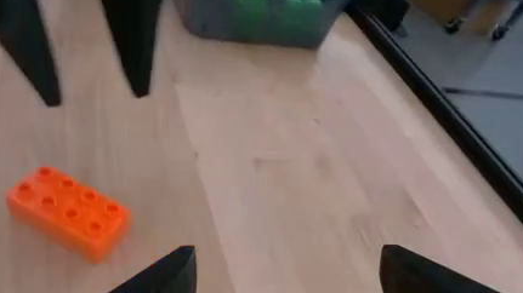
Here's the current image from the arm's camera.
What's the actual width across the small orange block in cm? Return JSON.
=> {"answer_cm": 3.4}
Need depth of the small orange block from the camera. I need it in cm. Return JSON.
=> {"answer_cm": 22.1}
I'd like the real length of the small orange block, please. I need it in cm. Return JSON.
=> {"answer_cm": 6.4}
